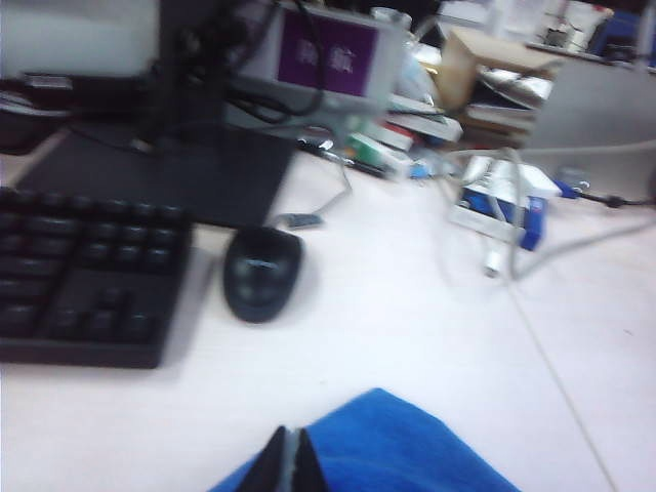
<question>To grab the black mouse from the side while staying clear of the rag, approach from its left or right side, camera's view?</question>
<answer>left</answer>
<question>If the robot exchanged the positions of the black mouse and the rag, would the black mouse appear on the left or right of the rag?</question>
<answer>right</answer>
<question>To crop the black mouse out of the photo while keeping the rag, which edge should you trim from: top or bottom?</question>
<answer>top</answer>
